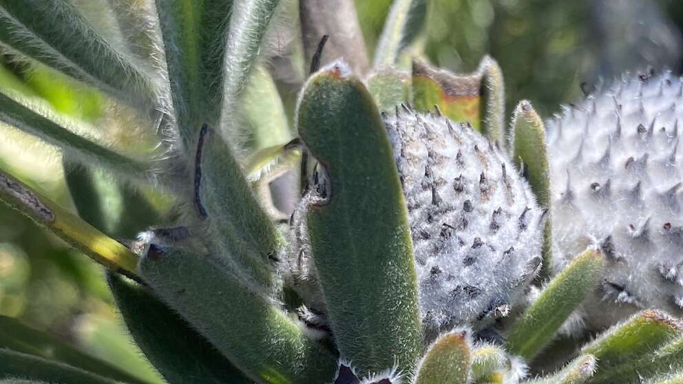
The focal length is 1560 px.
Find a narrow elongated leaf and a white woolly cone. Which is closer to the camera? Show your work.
Narrow elongated leaf: at (360, 228), depth ≈ 16.5 cm
White woolly cone: at (663, 193), depth ≈ 19.5 cm
Compare the depths: 16.5 < 19.5
Answer: narrow elongated leaf
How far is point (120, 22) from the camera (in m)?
0.183
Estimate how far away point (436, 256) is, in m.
0.179
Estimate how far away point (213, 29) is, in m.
0.159
